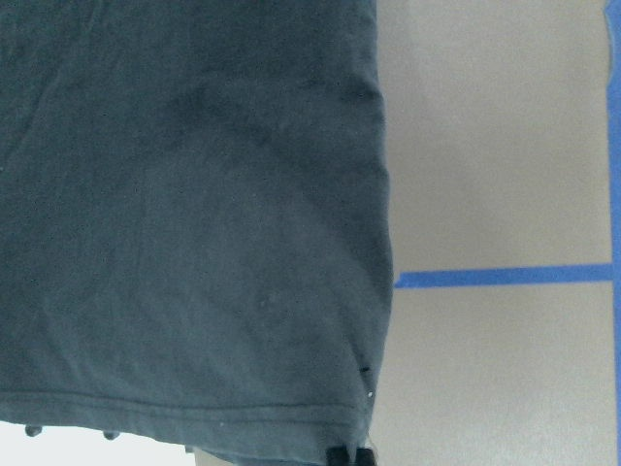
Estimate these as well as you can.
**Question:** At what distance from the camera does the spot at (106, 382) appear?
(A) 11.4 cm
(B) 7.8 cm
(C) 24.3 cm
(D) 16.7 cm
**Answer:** C

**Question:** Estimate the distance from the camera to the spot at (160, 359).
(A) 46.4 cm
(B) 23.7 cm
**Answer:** B

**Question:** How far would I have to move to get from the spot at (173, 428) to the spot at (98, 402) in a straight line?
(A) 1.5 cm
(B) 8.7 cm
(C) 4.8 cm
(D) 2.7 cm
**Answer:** C

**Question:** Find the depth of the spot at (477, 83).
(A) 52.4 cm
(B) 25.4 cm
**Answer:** B

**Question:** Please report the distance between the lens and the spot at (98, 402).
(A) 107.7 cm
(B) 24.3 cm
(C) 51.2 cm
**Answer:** B

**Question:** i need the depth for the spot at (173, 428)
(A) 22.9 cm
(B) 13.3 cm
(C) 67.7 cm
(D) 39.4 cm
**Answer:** A

